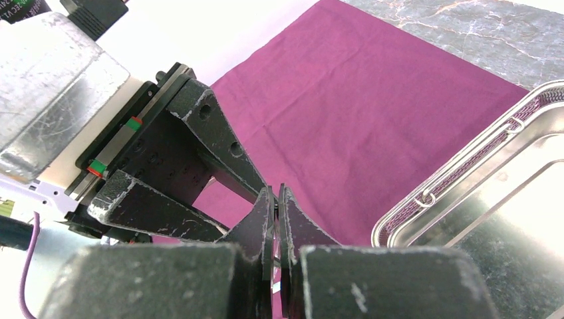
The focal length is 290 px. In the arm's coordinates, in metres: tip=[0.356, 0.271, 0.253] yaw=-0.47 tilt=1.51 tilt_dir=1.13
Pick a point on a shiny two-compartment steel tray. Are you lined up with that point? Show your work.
Shiny two-compartment steel tray: pixel (484, 209)
Where the gripper would land if lowered vertically: (374, 283)
Error right in the image ≈ 0.129 m
Error up in the image ≈ 0.059 m
Image right, in the arm's axes = (cos(yaw), sin(yaw)) = (cos(-0.47), sin(-0.47)) = (0.892, -0.453)
Image up, in the arm's axes = (-sin(yaw), cos(yaw)) = (0.453, 0.892)
Move = error right × image right + error up × image up = 0.129 × (0.892, -0.453) + 0.059 × (0.453, 0.892) = (0.142, -0.006) m
Goal = tip + move = (0.356, 0.271) + (0.142, -0.006) = (0.498, 0.265) m
Length of the move = √(0.142² + (-0.006)²) = 0.142 m
Lined up (within 0.02 m)? 0.142 ≥ 0.02, so no
